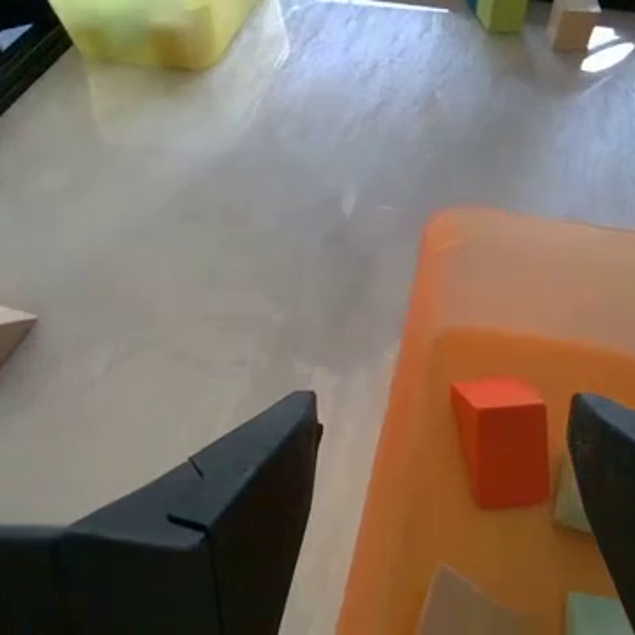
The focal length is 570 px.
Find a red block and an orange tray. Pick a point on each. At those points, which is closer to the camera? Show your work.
Red block: at (498, 403), depth ≈ 22.6 cm
Orange tray: at (524, 274), depth ≈ 26.7 cm
Depths: 22.6 < 26.7
Closer: red block
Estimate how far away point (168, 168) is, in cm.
35.2
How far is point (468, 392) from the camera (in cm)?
24.4
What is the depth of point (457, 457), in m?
0.24
